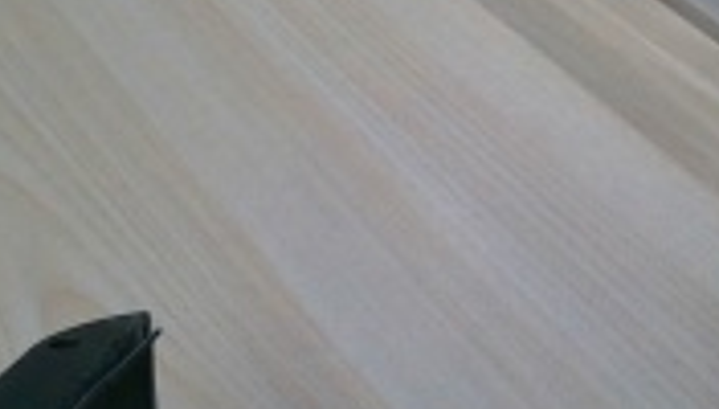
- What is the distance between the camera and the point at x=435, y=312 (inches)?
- 6.3 inches
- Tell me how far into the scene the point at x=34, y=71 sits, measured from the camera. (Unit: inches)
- 8.5 inches
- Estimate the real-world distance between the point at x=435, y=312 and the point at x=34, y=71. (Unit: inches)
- 4.6 inches
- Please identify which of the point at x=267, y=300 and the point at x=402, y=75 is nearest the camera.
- the point at x=267, y=300
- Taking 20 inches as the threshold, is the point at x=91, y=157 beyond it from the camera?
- no
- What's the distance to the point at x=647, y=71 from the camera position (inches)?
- 7.5 inches
